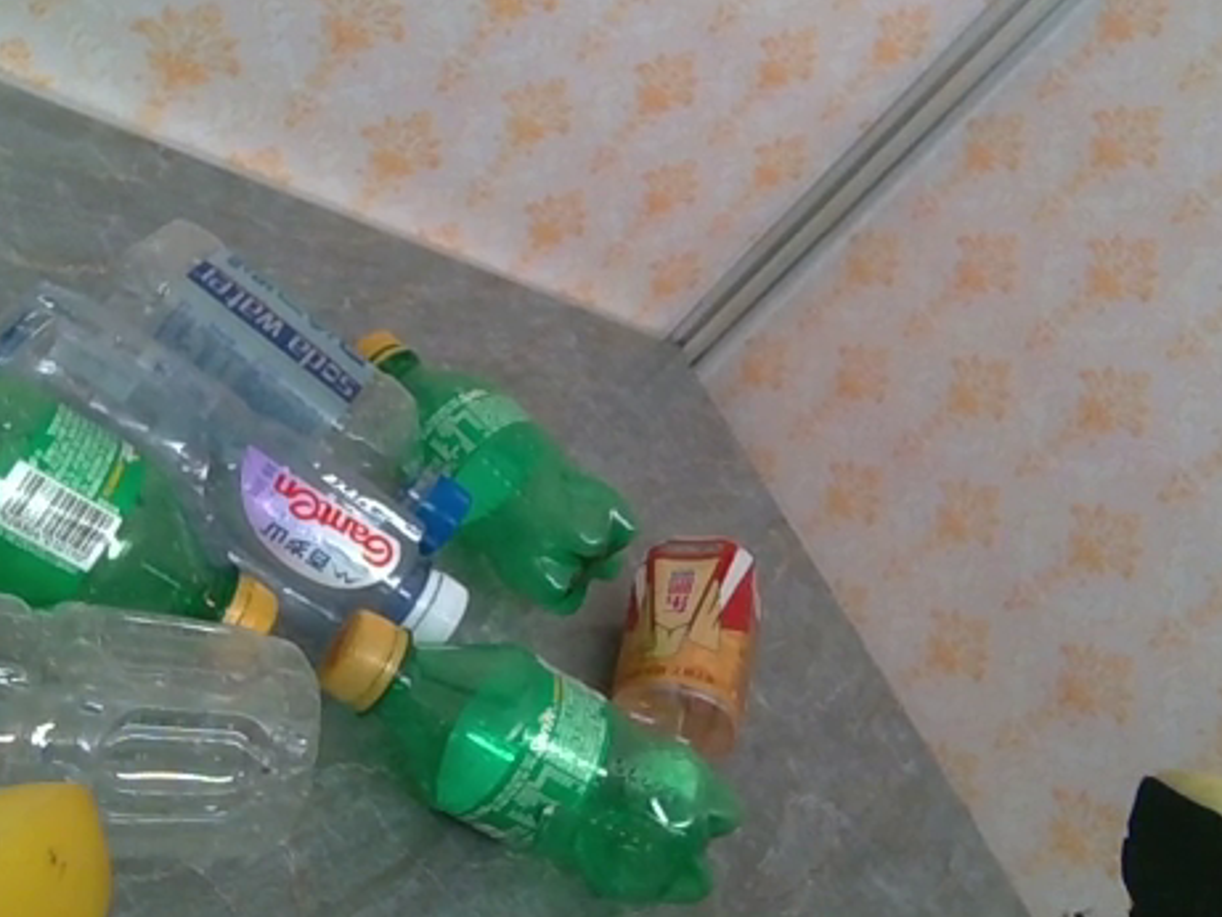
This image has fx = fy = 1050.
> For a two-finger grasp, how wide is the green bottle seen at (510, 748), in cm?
For the green bottle seen at (510, 748), the width is 5.7 cm.
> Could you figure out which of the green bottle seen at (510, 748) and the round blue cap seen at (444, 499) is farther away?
Of the two, the green bottle seen at (510, 748) and the round blue cap seen at (444, 499), the farther is the round blue cap.
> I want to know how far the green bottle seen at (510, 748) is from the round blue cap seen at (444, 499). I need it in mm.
A straight line from the green bottle seen at (510, 748) to the round blue cap seen at (444, 499) would be 120 mm long.
